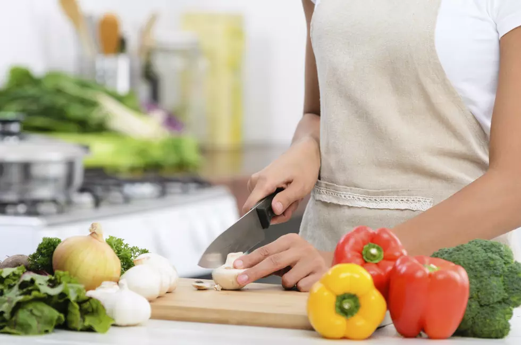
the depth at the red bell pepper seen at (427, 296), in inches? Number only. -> 52.2
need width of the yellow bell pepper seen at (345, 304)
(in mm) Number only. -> 85
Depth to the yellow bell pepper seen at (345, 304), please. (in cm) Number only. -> 132.6
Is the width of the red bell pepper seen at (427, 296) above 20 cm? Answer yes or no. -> no
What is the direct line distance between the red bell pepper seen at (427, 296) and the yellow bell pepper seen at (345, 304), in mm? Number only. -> 88
